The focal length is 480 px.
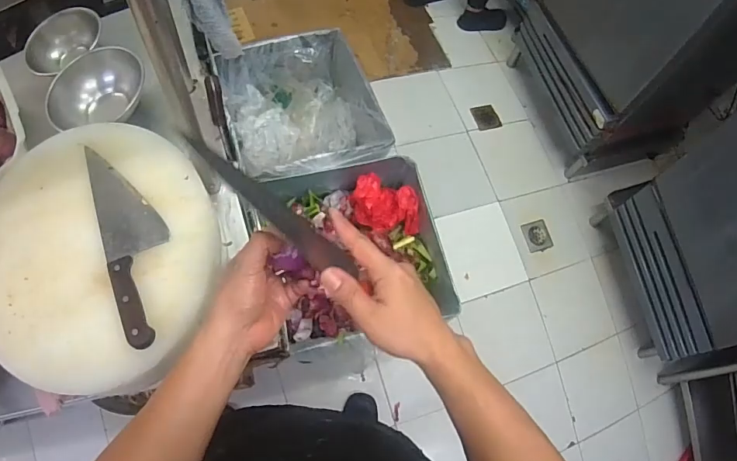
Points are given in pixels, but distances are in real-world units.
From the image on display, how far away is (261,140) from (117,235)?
626 millimetres

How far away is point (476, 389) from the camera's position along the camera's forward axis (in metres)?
0.416

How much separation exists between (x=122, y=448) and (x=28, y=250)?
12.60 inches

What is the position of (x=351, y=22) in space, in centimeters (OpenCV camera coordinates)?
(-4.7, -90.3, 193.6)

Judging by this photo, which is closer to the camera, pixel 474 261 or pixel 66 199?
pixel 66 199

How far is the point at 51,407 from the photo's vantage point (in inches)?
20.51

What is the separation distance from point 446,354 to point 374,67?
5.216 feet

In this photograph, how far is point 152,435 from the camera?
0.355 m

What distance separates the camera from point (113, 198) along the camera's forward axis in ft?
1.753

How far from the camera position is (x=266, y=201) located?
41.6cm

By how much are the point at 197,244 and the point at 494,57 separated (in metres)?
1.760

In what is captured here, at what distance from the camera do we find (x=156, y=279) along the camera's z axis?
1.685ft

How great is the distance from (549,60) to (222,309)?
1547 mm

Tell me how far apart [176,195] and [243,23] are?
1.504 metres

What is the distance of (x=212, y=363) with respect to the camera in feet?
1.355

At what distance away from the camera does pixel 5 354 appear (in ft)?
1.489

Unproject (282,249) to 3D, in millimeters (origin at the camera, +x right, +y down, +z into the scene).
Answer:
(-84, 18, 462)

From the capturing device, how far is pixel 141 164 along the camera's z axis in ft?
1.816

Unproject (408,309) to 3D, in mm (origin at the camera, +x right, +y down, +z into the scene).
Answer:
(36, 70, 426)
